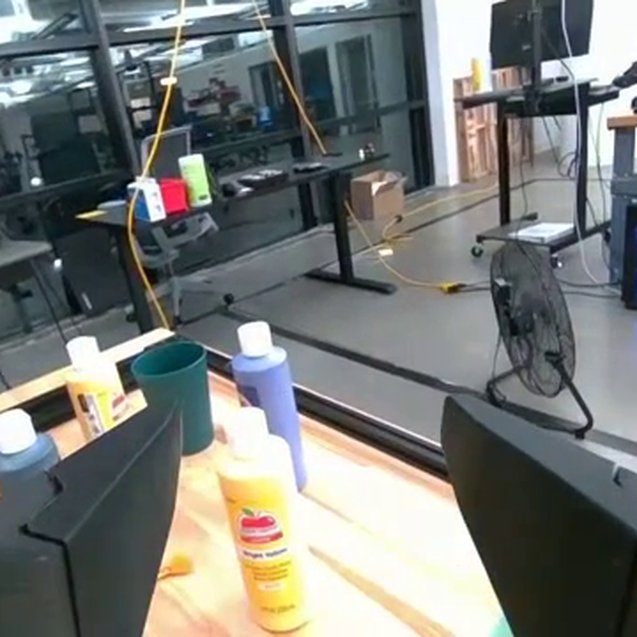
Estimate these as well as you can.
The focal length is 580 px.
What's the planar correction from the current tool axis to the white cap at x=11, y=425? Use cm. Positive means left and down.
[20.0, 16.5]
How far must the end effector travel sideways and vertically to aim directly at the bottle at x=253, y=462? Use cm. Use signs: + is left and down.
[2.0, 15.6]
